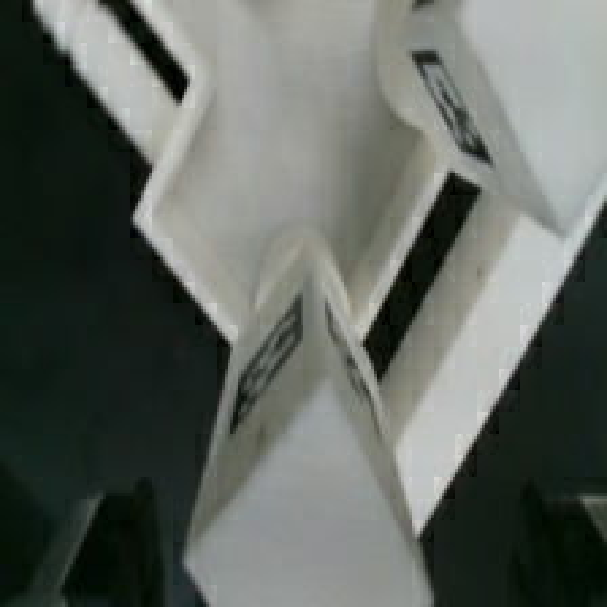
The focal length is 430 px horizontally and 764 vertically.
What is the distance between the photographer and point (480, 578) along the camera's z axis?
0.638ft

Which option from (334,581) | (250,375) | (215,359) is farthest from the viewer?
(215,359)

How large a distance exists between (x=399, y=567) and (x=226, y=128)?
11.2 cm

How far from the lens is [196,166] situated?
15.6 cm

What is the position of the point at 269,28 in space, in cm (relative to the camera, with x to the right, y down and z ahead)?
(-1.3, -5.3, 15.1)

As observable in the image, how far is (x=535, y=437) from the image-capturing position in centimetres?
18.5

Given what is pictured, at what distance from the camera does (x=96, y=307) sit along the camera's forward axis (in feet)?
0.54

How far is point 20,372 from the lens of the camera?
0.17 meters

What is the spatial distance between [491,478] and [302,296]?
12.5 centimetres

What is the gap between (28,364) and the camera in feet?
0.55

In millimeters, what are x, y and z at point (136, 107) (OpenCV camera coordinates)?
(-54, -34, 135)

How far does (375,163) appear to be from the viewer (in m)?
0.16

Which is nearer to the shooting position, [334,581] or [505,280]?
[334,581]

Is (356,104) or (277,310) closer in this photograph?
(277,310)

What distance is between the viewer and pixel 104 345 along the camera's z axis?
0.17m

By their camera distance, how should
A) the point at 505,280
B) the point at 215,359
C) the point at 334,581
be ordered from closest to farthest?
the point at 334,581 → the point at 505,280 → the point at 215,359

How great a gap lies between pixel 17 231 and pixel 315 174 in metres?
0.11

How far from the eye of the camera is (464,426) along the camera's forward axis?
150mm

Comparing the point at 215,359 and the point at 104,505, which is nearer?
the point at 104,505

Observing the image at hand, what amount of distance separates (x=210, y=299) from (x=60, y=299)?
0.221ft

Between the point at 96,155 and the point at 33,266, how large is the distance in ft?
0.11

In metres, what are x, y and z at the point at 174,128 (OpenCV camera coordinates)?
(-0.040, -0.029, 0.129)

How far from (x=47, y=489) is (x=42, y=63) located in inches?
3.71
